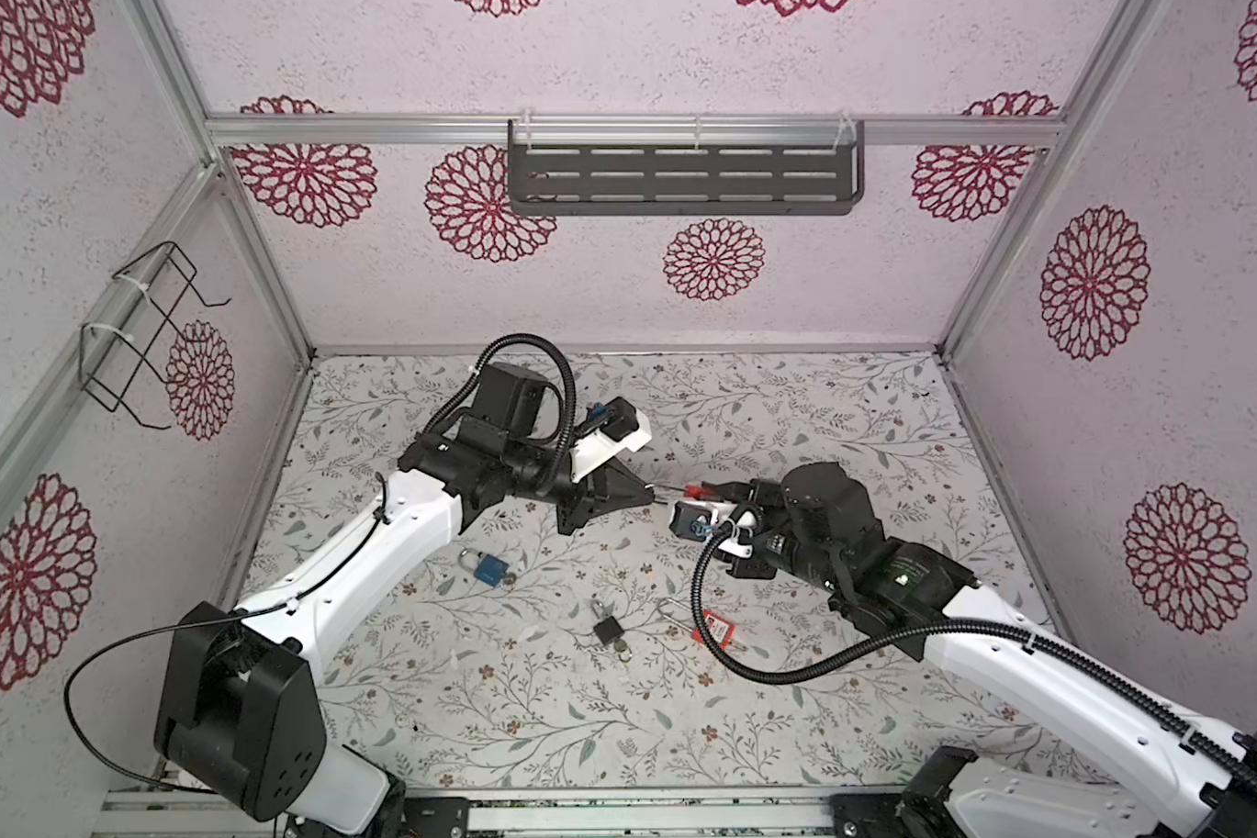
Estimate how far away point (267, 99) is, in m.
0.922
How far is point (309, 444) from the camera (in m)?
1.106
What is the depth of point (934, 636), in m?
0.525
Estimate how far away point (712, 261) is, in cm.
114.9
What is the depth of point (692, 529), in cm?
63.5
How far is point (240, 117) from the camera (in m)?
0.931
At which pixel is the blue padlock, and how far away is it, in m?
(491, 570), 0.957 m
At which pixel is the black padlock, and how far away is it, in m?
(609, 628), 0.907 m
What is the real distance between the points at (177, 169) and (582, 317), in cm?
64.2
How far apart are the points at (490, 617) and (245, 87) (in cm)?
77.9
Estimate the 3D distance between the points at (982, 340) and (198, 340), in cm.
127.3
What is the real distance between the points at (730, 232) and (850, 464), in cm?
41.9
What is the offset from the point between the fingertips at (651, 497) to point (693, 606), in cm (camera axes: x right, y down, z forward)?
2.9, 8.5, -12.3
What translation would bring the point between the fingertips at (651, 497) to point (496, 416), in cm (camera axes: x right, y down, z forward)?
-15.2, -8.8, -11.4
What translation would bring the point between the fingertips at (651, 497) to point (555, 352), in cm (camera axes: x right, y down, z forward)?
-9.6, -14.6, -12.4
